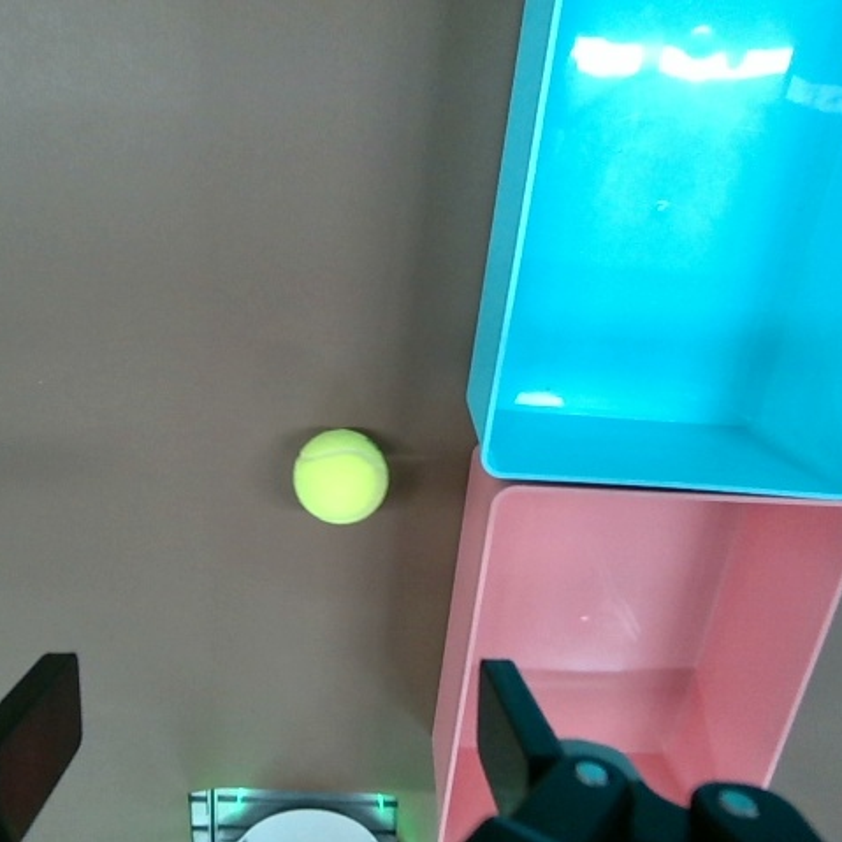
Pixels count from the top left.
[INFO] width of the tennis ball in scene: 0.065 m
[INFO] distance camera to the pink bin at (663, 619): 0.564 m
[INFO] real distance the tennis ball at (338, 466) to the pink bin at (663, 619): 0.319 m
